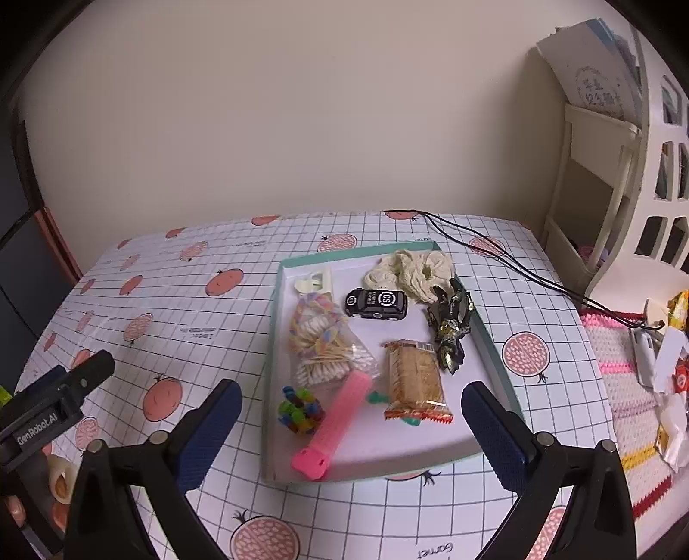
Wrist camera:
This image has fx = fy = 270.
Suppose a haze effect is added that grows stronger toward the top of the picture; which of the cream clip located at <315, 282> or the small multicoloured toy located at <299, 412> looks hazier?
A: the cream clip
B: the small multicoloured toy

A

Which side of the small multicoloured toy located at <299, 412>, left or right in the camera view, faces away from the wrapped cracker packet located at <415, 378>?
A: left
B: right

A

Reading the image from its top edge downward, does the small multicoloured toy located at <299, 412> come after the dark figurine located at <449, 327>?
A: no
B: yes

B

